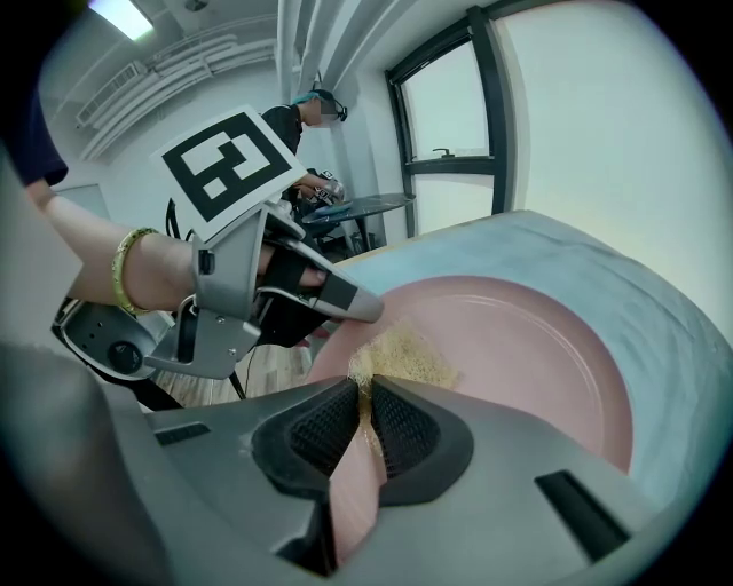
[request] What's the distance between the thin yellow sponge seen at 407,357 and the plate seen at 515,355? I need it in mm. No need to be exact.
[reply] 105 mm
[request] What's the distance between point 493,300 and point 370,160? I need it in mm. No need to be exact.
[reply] 1555 mm
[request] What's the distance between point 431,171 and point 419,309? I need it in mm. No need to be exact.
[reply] 1363 mm
